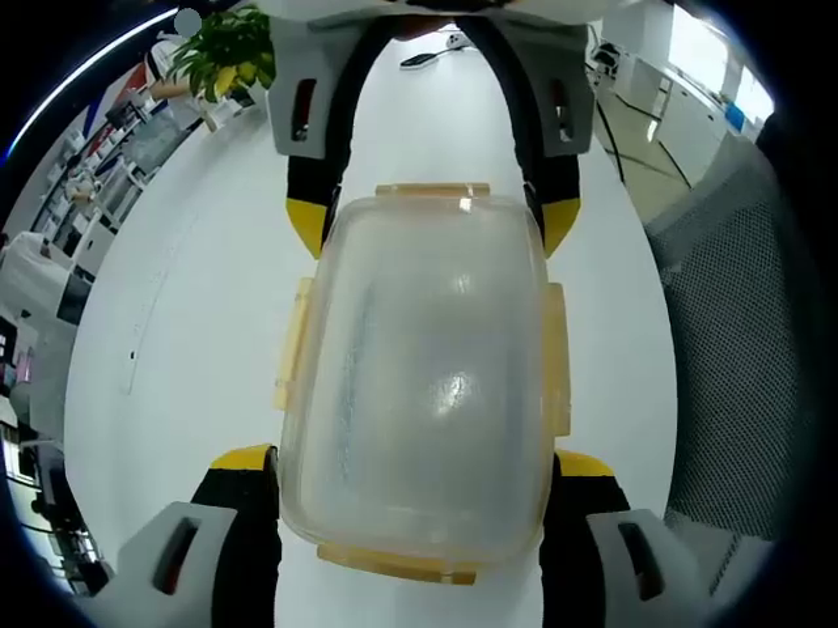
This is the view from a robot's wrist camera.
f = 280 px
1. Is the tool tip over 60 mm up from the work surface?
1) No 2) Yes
1
